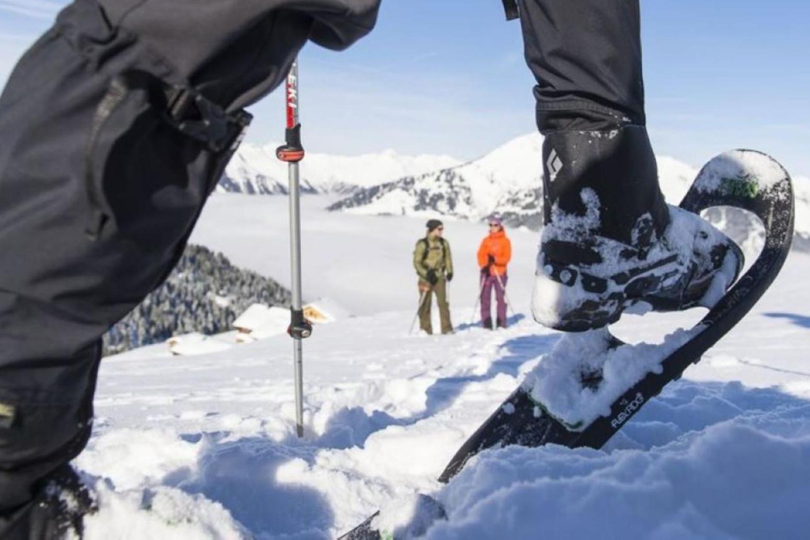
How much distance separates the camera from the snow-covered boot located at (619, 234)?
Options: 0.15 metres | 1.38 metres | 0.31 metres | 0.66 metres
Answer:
1.38 metres
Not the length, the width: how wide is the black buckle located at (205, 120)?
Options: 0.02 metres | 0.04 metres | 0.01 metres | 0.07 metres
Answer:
0.04 metres
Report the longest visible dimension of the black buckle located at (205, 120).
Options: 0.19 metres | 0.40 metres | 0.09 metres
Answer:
0.09 metres
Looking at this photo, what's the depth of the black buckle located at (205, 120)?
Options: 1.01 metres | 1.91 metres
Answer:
1.01 metres
